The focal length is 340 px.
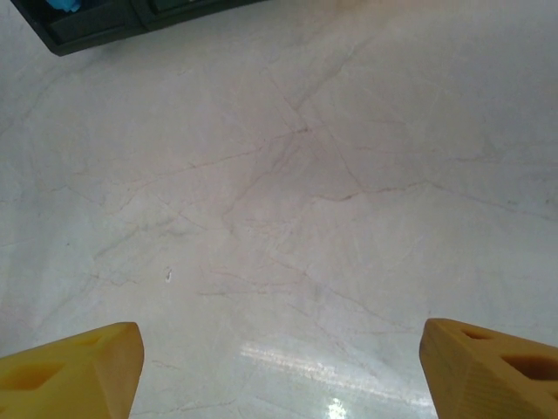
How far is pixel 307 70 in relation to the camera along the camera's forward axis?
9.07 inches

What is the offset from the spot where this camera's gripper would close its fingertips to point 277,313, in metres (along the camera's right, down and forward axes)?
(0.000, 0.035, 0.140)

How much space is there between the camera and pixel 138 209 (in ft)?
0.977

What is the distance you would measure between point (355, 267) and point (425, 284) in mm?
41

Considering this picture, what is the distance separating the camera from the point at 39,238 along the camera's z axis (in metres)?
0.364

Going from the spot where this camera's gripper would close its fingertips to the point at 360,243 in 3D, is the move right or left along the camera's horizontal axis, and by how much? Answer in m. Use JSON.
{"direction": "right", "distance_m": 0.051}

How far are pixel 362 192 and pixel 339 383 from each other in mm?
119

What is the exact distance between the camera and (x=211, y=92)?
10.50 inches

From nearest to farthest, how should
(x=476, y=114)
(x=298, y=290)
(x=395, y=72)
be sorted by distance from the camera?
(x=476, y=114) < (x=395, y=72) < (x=298, y=290)

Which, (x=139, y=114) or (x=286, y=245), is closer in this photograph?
(x=286, y=245)

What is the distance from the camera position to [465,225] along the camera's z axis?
0.604ft

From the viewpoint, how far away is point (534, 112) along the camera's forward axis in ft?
0.565

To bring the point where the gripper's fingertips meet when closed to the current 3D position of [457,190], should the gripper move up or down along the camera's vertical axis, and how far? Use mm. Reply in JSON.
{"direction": "up", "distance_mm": 46}

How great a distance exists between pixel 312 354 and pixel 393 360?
0.050 m

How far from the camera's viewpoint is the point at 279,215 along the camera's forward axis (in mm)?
235

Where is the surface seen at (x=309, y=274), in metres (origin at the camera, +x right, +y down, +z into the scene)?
(0.022, 0.042, 0.223)

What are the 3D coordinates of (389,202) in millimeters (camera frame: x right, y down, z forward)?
(68, -5, 202)

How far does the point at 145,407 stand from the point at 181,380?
0.050 meters

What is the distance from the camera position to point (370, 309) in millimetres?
205

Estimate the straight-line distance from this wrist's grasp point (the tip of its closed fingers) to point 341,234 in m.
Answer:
0.130

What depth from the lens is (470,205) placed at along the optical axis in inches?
7.21

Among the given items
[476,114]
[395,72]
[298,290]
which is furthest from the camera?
[298,290]

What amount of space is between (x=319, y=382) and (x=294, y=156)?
0.484 feet

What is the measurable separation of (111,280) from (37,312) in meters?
0.124

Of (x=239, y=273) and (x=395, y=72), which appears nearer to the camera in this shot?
(x=395, y=72)

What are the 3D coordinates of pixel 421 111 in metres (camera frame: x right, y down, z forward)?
(0.085, -0.057, 0.196)

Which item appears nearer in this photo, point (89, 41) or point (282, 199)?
point (282, 199)
